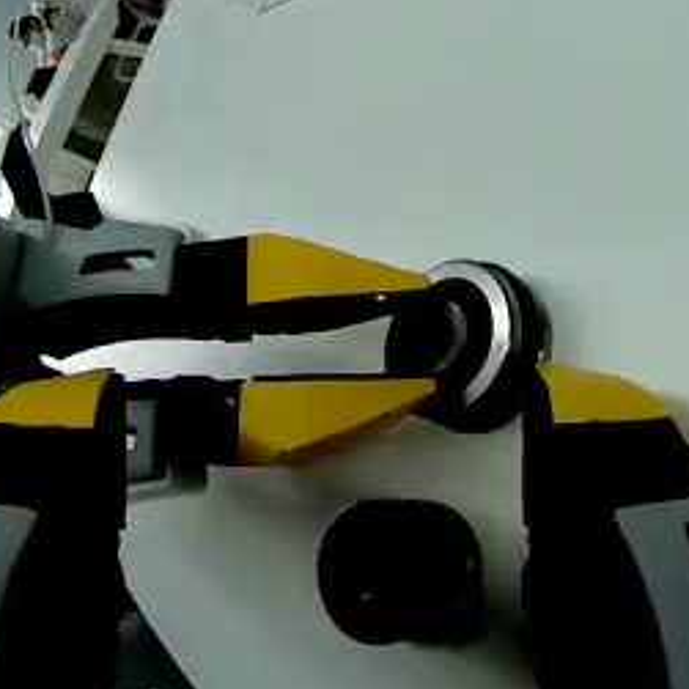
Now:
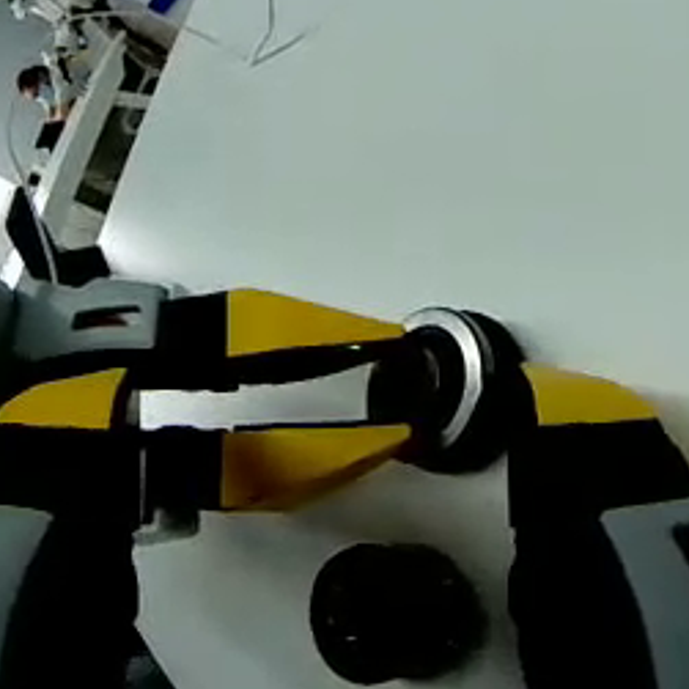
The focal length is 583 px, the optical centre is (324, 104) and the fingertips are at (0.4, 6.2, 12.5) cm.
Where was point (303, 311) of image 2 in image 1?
[326, 259]
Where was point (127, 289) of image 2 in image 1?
[141, 232]
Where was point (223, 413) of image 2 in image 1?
[238, 363]
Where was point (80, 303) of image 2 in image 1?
[91, 246]
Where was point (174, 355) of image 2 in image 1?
[190, 302]
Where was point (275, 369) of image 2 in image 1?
[294, 318]
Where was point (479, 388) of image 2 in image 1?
[507, 345]
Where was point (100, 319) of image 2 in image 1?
[110, 264]
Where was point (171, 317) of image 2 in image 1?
[187, 262]
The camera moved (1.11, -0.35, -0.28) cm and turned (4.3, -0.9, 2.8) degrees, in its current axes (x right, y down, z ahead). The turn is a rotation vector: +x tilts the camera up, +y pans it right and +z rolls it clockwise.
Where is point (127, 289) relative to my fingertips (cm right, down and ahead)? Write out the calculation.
Match in image 1: (141, 232)
Lens distortion: too large to triangulate
Depth: about 16.5 cm
Right of the camera: about -6.0 cm
Down from the camera: about 5.7 cm
From the fingertips = (right, down, depth) - fingertips = (-6.0, 5.7, 16.5) - (0.4, 6.2, 12.5) = (-6.4, -0.5, 4.0) cm
Between the fingers? no
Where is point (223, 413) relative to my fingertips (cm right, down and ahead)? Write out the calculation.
Match in image 1: (238, 363)
Lens distortion: too large to triangulate
Depth: about 23.8 cm
Right of the camera: about -4.6 cm
Down from the camera: about 14.2 cm
From the fingertips = (right, down, depth) - fingertips = (-4.6, 14.2, 23.8) - (0.4, 6.2, 12.5) = (-5.0, 8.0, 11.3) cm
Between the fingers? no
